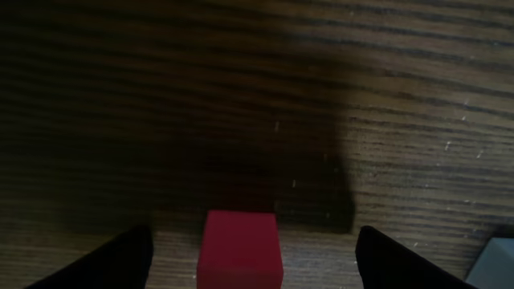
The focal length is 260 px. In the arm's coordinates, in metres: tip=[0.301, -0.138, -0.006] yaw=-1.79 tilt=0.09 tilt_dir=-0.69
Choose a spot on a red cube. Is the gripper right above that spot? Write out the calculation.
Red cube: pixel (239, 249)
Going straight down, the gripper lands at: (252, 240)
Offset right in the image ≈ -0.005 m
Offset up in the image ≈ 0.008 m, ignoring height (the point only appears below the landing spot because of the viewpoint)
Image right, in the arm's axes = (cos(yaw), sin(yaw)) = (cos(-1.79), sin(-1.79)) = (-0.217, -0.976)
Image up, in the arm's axes = (-sin(yaw), cos(yaw)) = (0.976, -0.217)
Move = offset right × image right + offset up × image up = -0.005 × (-0.217, -0.976) + 0.008 × (0.976, -0.217) = (0.009, 0.003) m
New position = tip + move = (0.301, -0.138) + (0.009, 0.003) = (0.310, -0.135) m
Distance to move = √(0.009² + 0.003²) = 0.009 m
Lined up (within 0.02 m)? 0.009 < 0.02, so yes
